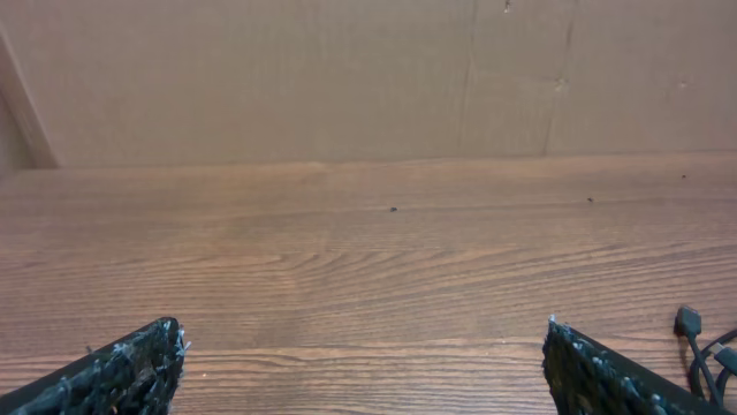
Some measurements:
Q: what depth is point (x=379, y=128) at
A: 23.7 in
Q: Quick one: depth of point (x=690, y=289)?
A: 13.7 in
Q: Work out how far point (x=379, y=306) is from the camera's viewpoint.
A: 13.3 in
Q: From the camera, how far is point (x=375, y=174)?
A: 22.8 in
